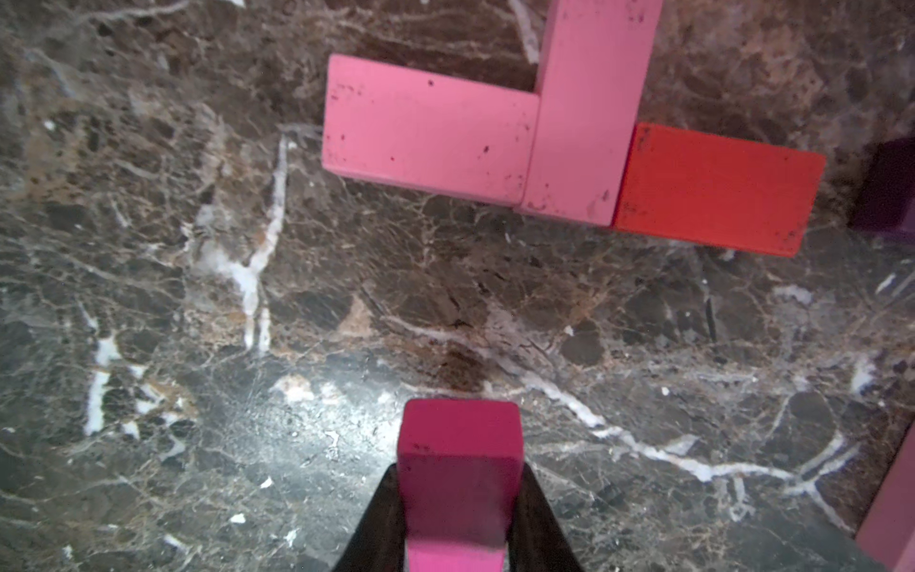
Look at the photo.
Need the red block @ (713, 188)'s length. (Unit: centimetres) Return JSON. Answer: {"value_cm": 6.1}
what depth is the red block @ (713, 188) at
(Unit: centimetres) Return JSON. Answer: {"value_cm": 10.0}
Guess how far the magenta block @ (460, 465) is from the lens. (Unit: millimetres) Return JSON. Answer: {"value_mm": 76}
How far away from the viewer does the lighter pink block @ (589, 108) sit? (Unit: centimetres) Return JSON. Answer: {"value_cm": 9.6}
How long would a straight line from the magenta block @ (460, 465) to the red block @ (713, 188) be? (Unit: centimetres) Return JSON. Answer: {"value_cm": 10.8}
